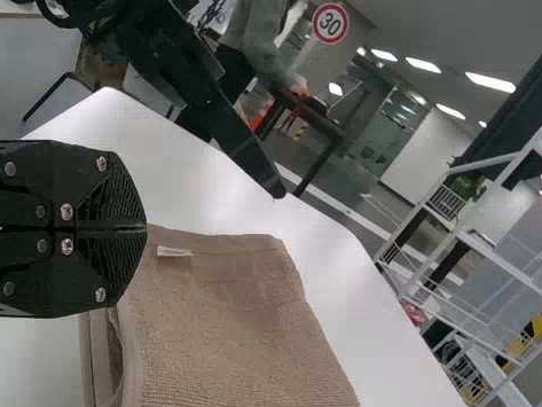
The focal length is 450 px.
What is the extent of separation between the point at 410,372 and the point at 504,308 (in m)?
1.96

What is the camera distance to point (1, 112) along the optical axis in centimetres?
227.2

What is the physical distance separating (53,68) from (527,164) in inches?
119.60

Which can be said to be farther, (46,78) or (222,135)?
(46,78)

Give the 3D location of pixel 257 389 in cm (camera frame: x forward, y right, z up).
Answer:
(27.3, -0.8, -11.5)

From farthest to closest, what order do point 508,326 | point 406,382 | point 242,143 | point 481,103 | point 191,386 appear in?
point 481,103 > point 508,326 > point 406,382 > point 242,143 > point 191,386

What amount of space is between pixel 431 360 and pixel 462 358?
5.334 feet

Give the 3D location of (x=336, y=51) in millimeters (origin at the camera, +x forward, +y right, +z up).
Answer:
(6766, 975, 2263)

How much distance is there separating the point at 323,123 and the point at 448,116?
17.836 feet

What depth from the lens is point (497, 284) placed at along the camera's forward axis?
7.815ft

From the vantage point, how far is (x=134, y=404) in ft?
0.72

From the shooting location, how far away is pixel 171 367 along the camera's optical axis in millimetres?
248

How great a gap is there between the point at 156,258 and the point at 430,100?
6.89 meters

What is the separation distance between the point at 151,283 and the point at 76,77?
2255 mm

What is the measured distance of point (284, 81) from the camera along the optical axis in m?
1.97

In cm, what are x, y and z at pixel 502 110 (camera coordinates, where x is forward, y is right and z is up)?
(197.6, 103.4, 41.6)

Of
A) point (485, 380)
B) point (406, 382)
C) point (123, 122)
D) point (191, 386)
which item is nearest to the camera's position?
point (191, 386)

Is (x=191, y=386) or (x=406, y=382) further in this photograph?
(x=406, y=382)

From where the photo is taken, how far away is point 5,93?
2.47 meters

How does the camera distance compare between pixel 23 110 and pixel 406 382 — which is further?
pixel 23 110

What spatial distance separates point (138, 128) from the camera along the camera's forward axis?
735 mm

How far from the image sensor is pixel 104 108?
728mm

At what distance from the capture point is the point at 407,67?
6.66 m
